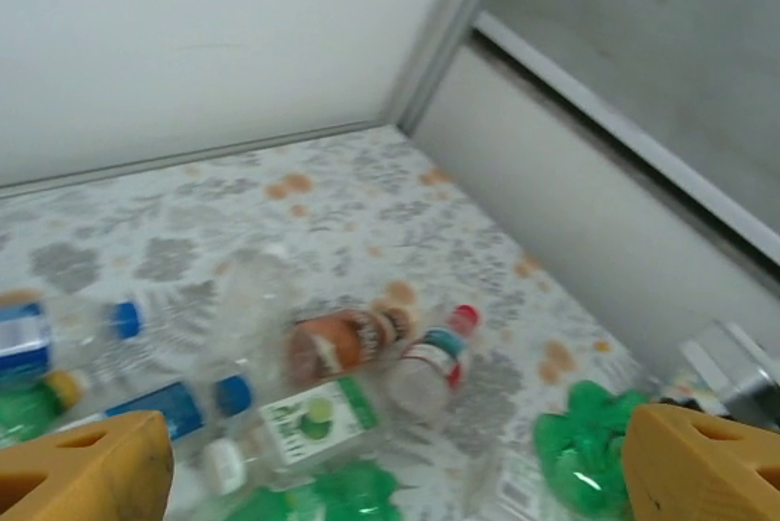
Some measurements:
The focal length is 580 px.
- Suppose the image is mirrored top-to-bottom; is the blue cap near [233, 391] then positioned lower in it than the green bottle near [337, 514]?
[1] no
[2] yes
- 2
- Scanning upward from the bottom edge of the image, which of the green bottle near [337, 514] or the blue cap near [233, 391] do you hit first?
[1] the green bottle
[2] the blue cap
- 1
